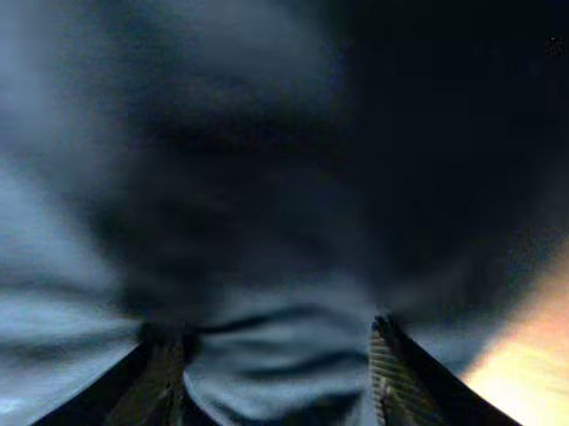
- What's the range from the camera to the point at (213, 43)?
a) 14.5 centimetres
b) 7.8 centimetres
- b) 7.8 centimetres
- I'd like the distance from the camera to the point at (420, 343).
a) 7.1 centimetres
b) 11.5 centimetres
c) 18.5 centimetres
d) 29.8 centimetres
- b) 11.5 centimetres
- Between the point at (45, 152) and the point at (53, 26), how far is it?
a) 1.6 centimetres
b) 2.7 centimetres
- b) 2.7 centimetres
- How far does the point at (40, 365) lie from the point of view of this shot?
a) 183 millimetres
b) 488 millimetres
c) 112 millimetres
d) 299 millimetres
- c) 112 millimetres
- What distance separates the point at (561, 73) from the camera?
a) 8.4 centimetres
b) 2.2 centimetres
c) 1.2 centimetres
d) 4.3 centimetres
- a) 8.4 centimetres
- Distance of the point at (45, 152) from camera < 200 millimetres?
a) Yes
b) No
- a) Yes
